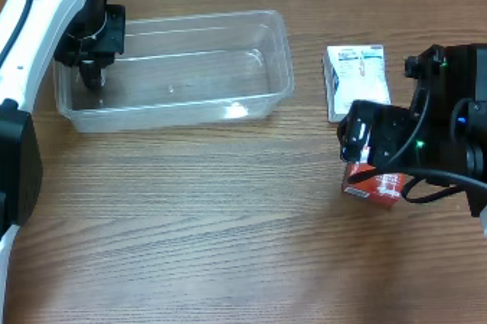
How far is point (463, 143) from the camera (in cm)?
52.1
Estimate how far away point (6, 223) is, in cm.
58.0
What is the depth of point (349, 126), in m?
0.69
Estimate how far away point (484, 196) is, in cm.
50.7
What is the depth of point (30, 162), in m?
0.56
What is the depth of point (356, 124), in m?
0.69
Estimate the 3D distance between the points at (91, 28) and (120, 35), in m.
0.05
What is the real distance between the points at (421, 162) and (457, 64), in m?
0.10
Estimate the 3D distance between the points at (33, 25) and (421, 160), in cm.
38.6
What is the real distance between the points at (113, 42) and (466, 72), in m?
0.40
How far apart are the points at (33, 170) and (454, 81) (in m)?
0.38
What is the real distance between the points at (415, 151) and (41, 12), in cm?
38.0
